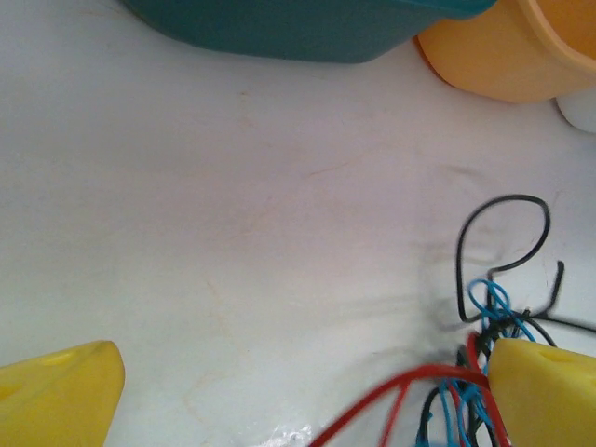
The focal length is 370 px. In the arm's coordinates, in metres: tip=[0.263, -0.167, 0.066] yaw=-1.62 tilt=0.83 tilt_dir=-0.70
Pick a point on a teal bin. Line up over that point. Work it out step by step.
Teal bin: pixel (307, 28)
Spot straight below the gripper: (229, 338)
Offset right in the image ≈ 0.011 m
Offset up in the image ≈ 0.108 m
Image right, in the arm's axes = (cos(yaw), sin(yaw)) = (cos(-1.62), sin(-1.62)) = (-0.049, -0.999)
Image up, in the arm's axes = (-sin(yaw), cos(yaw)) = (0.999, -0.049)
Move = offset right × image right + offset up × image up = 0.011 × (-0.049, -0.999) + 0.108 × (0.999, -0.049) = (0.107, -0.016) m
Goal = tip + move = (0.263, -0.167) + (0.107, -0.016) = (0.370, -0.183) m
Length of the move = √(0.107² + (-0.016)²) = 0.108 m
Already lined up (within 0.02 m)? 0.108 ≥ 0.02, so no
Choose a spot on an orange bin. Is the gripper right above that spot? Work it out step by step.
Orange bin: pixel (494, 56)
Spot straight below the gripper: (229, 338)
Offset right in the image ≈ 0.123 m
Offset up in the image ≈ 0.134 m
Image right, in the arm's axes = (cos(yaw), sin(yaw)) = (cos(-1.62), sin(-1.62)) = (-0.049, -0.999)
Image up, in the arm's axes = (-sin(yaw), cos(yaw)) = (0.999, -0.049)
Move = offset right × image right + offset up × image up = 0.123 × (-0.049, -0.999) + 0.134 × (0.999, -0.049) = (0.128, -0.129) m
Goal = tip + move = (0.263, -0.167) + (0.128, -0.129) = (0.391, -0.296) m
Length of the move = √(0.128² + (-0.129)²) = 0.182 m
Lined up (within 0.02 m)? 0.182 ≥ 0.02, so no
